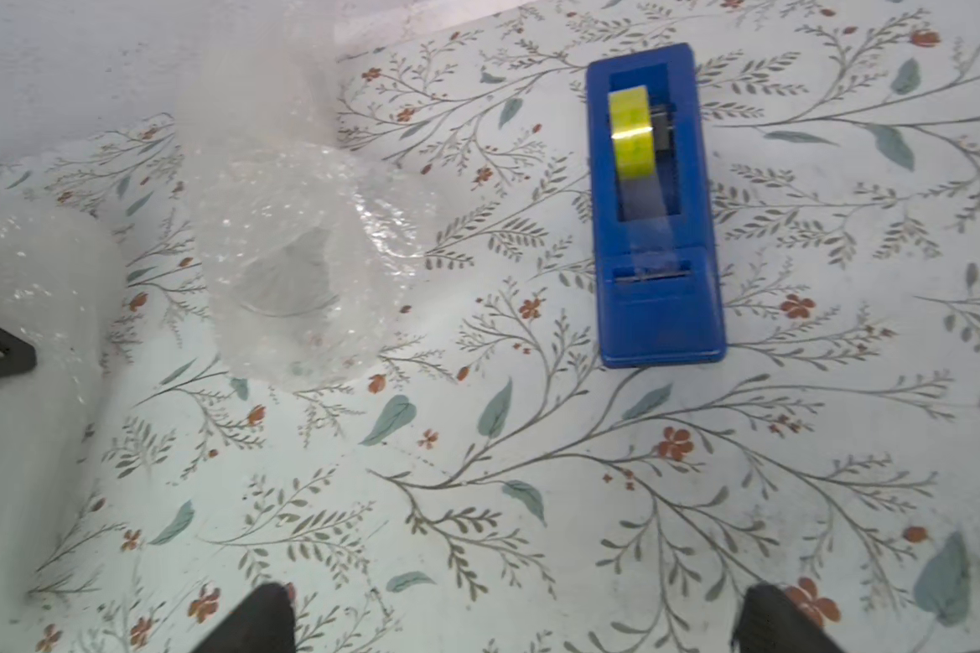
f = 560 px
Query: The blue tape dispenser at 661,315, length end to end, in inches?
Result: 6.1 in.
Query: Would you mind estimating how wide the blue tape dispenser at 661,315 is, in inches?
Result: 2.1 in.
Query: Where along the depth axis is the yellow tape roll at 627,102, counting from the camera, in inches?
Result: 10.7 in.
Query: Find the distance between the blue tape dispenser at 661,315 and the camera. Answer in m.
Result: 0.252 m.
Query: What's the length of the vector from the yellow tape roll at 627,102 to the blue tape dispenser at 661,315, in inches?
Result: 3.9 in.
